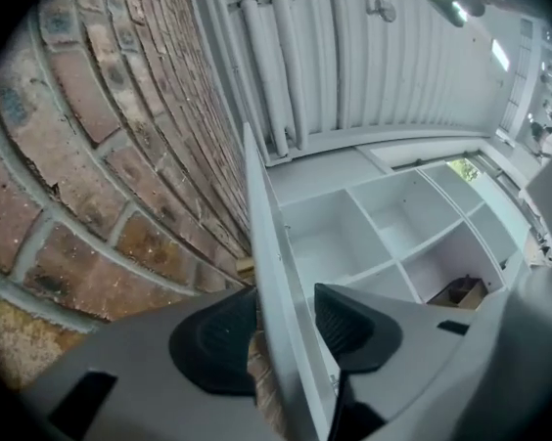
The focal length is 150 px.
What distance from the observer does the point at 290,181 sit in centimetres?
111.1

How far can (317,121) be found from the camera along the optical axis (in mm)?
1193

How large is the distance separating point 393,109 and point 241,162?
5.793 ft

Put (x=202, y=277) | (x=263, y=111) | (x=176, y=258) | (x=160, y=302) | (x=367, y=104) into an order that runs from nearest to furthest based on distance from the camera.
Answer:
(x=160, y=302), (x=176, y=258), (x=202, y=277), (x=263, y=111), (x=367, y=104)

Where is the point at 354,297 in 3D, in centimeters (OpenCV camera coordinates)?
(4.1, 4.1, 6.7)

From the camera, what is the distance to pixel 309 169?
1.156 m

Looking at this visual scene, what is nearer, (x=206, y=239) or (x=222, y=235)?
(x=206, y=239)

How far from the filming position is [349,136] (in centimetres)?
116.1

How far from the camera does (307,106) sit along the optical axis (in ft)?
3.497

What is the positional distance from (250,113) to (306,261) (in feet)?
2.809

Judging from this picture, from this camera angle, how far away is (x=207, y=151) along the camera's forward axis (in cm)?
34.8

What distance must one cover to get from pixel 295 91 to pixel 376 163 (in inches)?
34.54

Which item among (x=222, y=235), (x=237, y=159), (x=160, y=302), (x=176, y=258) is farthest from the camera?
(x=237, y=159)

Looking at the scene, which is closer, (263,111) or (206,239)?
(206,239)

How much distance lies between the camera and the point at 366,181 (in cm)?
51.5

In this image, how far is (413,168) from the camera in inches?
19.86

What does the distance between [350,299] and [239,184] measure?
0.632 meters

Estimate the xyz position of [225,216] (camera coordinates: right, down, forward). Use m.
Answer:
(-0.132, -0.010, 0.377)

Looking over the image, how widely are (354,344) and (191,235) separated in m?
0.235

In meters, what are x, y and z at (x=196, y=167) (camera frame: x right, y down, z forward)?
(-0.165, -0.108, 0.276)

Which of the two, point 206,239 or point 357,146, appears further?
point 357,146

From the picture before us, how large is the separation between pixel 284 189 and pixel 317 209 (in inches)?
21.57

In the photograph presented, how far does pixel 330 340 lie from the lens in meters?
0.073
